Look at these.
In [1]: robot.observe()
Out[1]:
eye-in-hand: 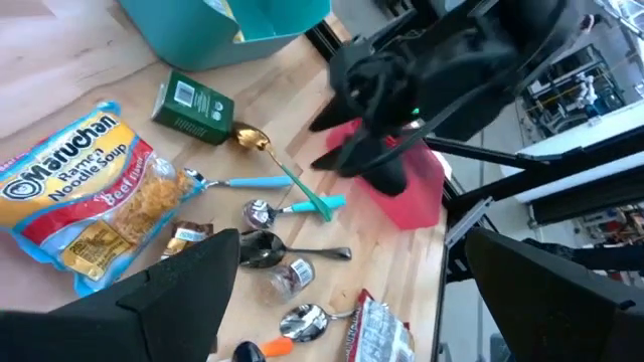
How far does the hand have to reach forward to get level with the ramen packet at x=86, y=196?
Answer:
Approx. 13.4 centimetres
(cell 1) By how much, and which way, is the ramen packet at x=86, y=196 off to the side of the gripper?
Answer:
Left: 19.5 centimetres
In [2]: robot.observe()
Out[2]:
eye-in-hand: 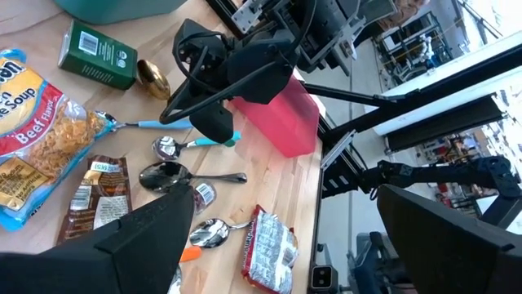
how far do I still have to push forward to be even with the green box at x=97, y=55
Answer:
Approx. 25.2 centimetres
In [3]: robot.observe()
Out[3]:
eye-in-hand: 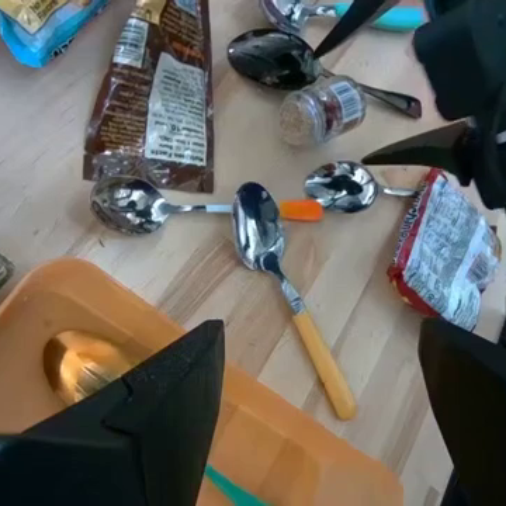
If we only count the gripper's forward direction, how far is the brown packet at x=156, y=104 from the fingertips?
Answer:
Approx. 18.9 centimetres
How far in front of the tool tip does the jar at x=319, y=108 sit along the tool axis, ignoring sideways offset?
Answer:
Approx. 22.9 centimetres
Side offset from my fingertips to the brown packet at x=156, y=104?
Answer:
Left: 8.7 centimetres
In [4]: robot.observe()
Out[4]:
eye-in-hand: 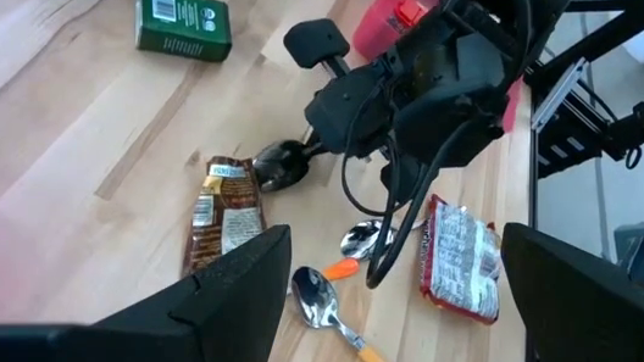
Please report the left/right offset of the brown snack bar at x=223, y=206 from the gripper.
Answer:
Left: 12.7 centimetres
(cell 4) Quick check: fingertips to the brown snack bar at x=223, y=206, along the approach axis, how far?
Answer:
Approx. 20.2 centimetres
